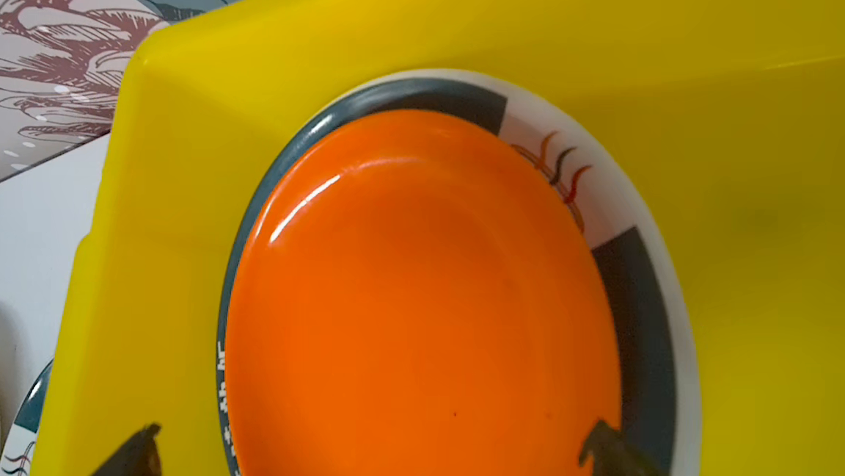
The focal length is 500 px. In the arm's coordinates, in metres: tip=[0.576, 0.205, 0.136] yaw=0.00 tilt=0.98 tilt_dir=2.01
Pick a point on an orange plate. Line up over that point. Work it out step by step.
Orange plate: at (425, 355)
Spot straight below the gripper: (491, 429)
Gap right in the picture ≈ -0.019 m
Gap up in the picture ≈ 0.020 m
Picture right, in the arm's axes = (cos(yaw), sin(yaw)) = (cos(0.00), sin(0.00)) = (1.000, 0.000)
Picture up, in the arm's axes = (-sin(yaw), cos(yaw)) = (0.000, 1.000)
Move = gap right × picture right + gap up × picture up = -0.019 × (1.000, 0.000) + 0.020 × (0.000, 1.000) = (-0.019, 0.020) m
New position = tip + move = (0.576, 0.205) + (-0.019, 0.020) = (0.557, 0.225) m
Distance to move = √((-0.019)² + 0.020²) = 0.028 m
Lined up before moving (within 0.02 m)? 0.028 ≥ 0.02, so no
